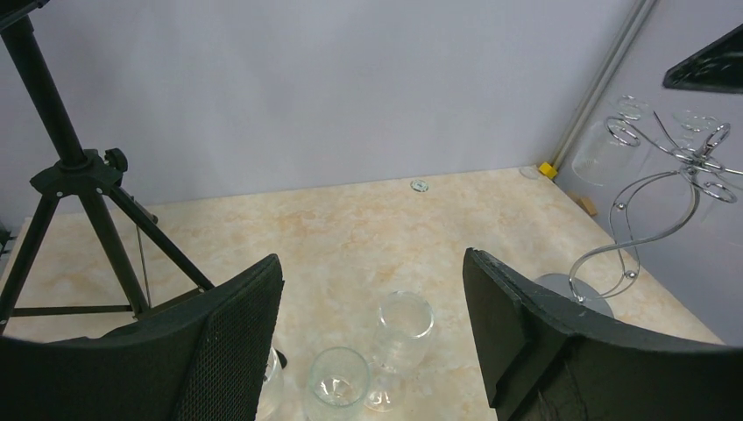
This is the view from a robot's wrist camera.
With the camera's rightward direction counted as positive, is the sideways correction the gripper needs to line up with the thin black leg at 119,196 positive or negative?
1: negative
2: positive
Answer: 1: negative
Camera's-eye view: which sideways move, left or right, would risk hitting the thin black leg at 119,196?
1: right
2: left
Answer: 2: left
